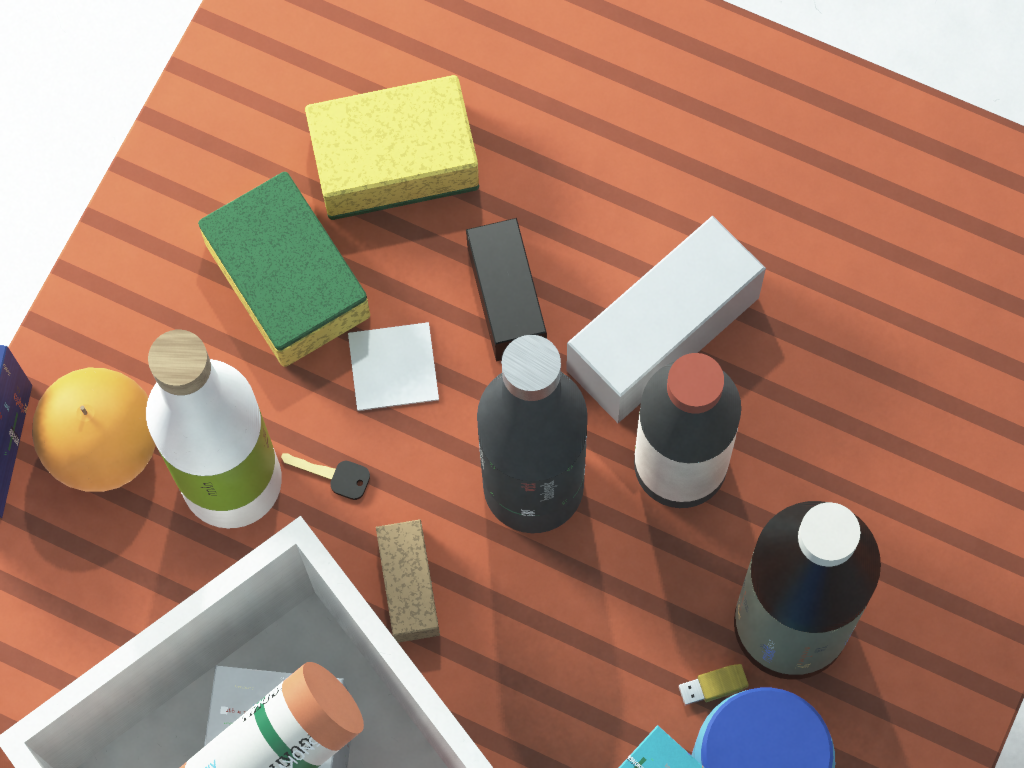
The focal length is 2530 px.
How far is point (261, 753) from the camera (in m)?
1.308
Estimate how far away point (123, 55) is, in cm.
234.6
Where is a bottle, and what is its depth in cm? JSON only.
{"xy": [806, 589], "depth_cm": 130.6}
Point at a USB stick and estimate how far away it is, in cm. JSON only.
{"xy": [714, 685], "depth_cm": 145.8}
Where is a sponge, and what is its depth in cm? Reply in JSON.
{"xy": [285, 268], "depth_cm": 150.8}
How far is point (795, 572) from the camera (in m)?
1.303
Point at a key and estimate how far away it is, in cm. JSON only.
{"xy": [337, 476], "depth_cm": 150.4}
